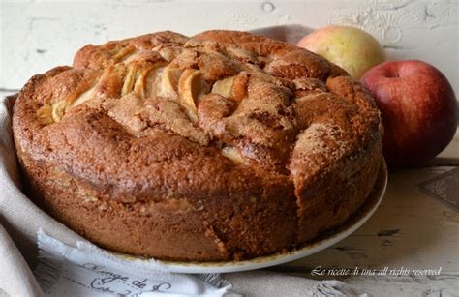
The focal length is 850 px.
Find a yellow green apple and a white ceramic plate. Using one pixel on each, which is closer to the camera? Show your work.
Yellow green apple: pixel (346, 47), depth: about 74.0 cm
White ceramic plate: pixel (296, 252), depth: about 52.1 cm
Compare the depths: 52.1 < 74.0
Answer: white ceramic plate
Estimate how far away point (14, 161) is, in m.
0.557
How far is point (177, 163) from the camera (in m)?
0.509
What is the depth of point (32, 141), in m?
0.542
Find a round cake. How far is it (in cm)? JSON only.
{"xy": [198, 144], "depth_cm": 52.5}
